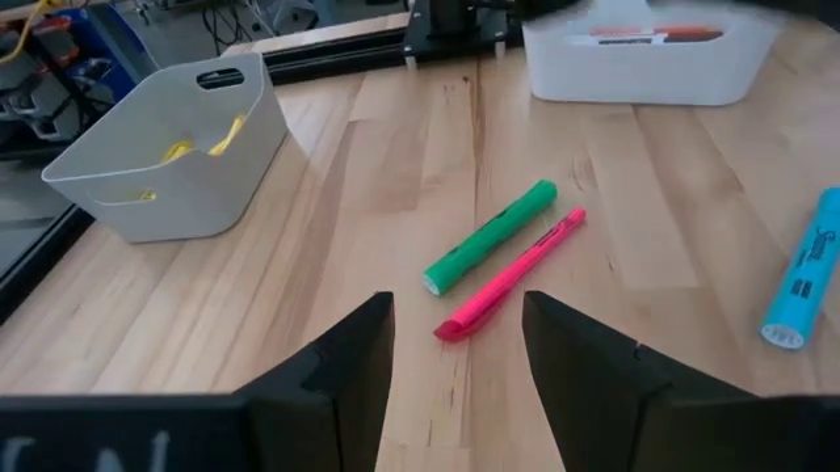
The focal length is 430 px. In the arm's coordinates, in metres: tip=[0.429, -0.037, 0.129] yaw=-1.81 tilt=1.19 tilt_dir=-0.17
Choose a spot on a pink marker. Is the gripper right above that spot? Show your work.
Pink marker: at (470, 316)
Where the gripper would land: below the picture
Gap right in the picture ≈ -0.005 m
Gap up in the picture ≈ 0.088 m
Picture right, in the arm's axes = (cos(yaw), sin(yaw)) = (cos(-1.81), sin(-1.81)) = (-0.237, -0.972)
Picture up, in the arm's axes = (-sin(yaw), cos(yaw)) = (0.972, -0.237)
Move = gap right · picture right + gap up · picture up = -0.005 · (-0.237, -0.972) + 0.088 · (0.972, -0.237) = (0.087, -0.016) m
New position = tip + move = (0.429, -0.037) + (0.087, -0.016) = (0.516, -0.053) m
Length of the move = √(0.087² + (-0.016)²) = 0.088 m
Lined up (within 0.02 m)? 0.088 ≥ 0.02, so no
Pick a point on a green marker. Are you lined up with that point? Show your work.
Green marker: at (494, 234)
Where the gripper would land: below the picture
Gap right in the picture ≈ 0.017 m
Gap up in the picture ≈ 0.148 m
Picture right, in the arm's axes = (cos(yaw), sin(yaw)) = (cos(-1.81), sin(-1.81)) = (-0.237, -0.972)
Picture up, in the arm's axes = (-sin(yaw), cos(yaw)) = (0.972, -0.237)
Move = gap right · picture right + gap up · picture up = 0.017 · (-0.237, -0.972) + 0.148 · (0.972, -0.237) = (0.140, -0.052) m
New position = tip + move = (0.429, -0.037) + (0.140, -0.052) = (0.569, -0.089) m
Length of the move = √(0.140² + (-0.052)²) = 0.149 m
Lined up (within 0.02 m)? 0.149 ≥ 0.02, so no
